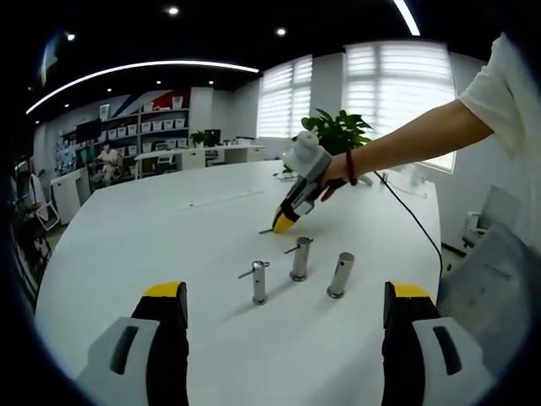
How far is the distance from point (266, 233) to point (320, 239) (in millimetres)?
111

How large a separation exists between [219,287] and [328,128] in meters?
0.82

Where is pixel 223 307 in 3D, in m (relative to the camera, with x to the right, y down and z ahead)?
(-0.073, 0.124, 0.186)

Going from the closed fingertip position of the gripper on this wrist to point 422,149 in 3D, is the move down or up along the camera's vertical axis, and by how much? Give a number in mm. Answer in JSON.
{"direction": "up", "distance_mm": 144}

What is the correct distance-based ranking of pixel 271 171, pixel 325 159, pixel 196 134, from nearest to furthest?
pixel 325 159
pixel 271 171
pixel 196 134

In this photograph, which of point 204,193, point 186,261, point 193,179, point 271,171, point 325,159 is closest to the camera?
point 186,261

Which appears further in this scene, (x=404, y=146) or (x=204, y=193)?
(x=204, y=193)

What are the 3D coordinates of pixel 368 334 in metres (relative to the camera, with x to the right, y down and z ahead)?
(0.101, 0.150, 0.151)

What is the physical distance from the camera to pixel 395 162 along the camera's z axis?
0.804 ft

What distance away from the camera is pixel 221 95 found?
4639 millimetres

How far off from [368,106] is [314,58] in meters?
1.46

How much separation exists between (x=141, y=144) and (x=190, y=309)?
524.6 centimetres

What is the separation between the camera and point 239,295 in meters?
0.21

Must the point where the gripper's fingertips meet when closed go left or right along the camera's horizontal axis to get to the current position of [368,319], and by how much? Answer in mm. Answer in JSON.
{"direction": "right", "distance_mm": 105}

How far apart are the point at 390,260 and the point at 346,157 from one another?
0.21 m

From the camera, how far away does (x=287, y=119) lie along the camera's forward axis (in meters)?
3.38

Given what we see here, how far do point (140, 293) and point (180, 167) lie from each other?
3.08 metres

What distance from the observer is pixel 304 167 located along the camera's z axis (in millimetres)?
296

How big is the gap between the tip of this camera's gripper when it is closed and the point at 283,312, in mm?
101

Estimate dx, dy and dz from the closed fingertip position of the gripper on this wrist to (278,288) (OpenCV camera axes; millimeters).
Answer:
(-9, 53, 112)

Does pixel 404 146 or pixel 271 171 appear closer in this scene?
pixel 404 146

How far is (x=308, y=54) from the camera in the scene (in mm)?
2522

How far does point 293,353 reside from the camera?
0.14m

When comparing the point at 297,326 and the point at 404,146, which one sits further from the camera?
the point at 404,146

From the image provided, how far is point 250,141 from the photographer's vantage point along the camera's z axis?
12.949 feet

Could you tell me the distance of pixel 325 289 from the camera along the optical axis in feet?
0.74

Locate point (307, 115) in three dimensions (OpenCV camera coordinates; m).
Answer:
(0.454, -1.679, 2.976)
